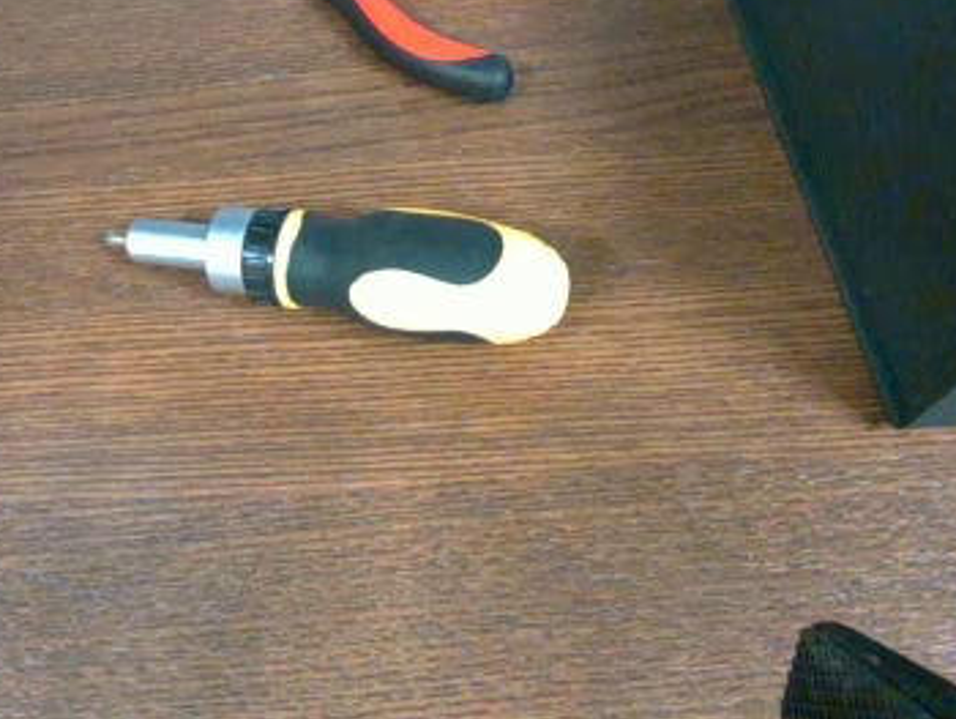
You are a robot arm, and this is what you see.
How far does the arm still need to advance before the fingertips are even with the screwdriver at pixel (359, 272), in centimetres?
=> 12.0 centimeters
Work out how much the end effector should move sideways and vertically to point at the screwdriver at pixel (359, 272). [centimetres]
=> 0.4 centimeters left, 0.2 centimeters up
